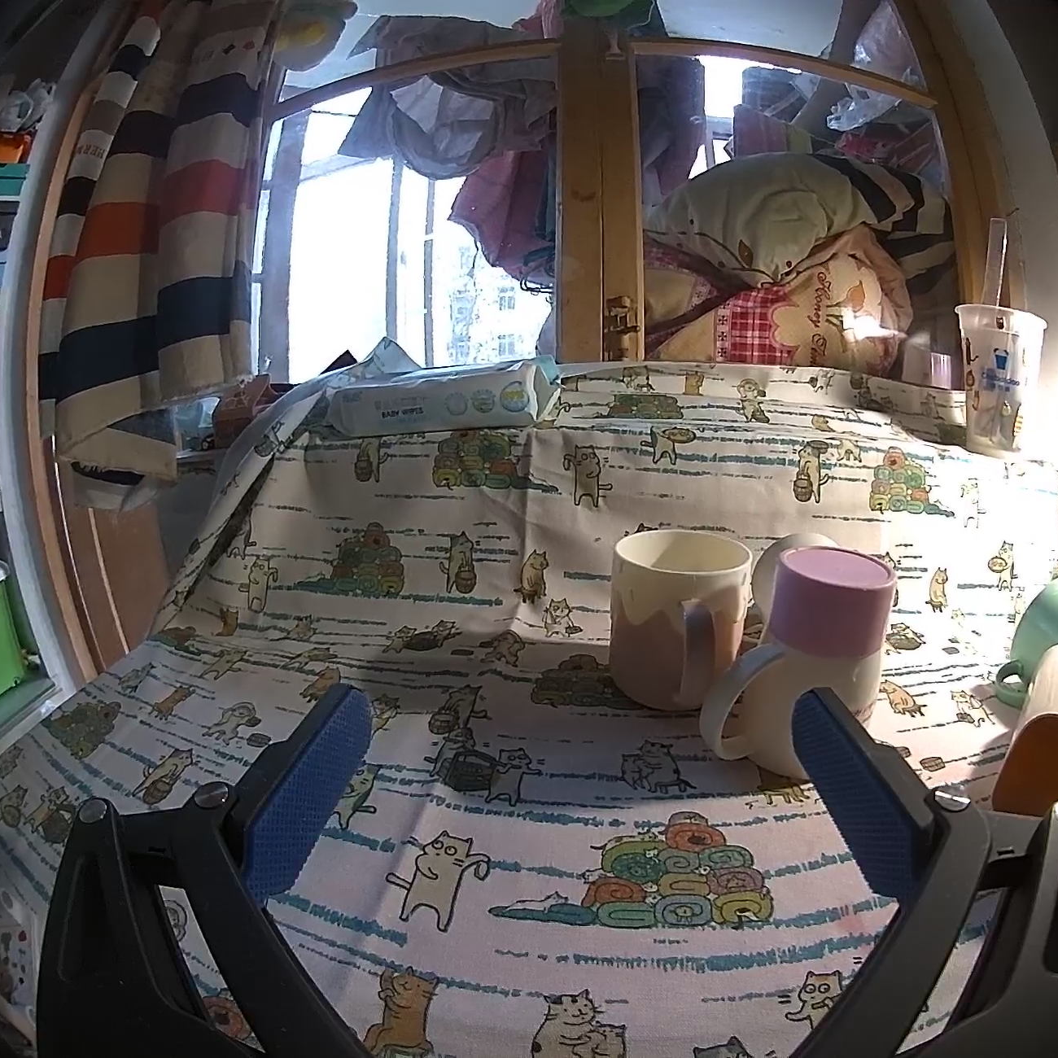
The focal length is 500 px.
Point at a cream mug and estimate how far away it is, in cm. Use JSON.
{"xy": [677, 582], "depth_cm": 25.5}
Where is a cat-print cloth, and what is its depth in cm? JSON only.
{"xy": [537, 865], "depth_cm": 17.8}
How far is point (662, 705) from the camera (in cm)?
28.1
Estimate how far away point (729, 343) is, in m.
0.548
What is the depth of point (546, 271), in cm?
89.6
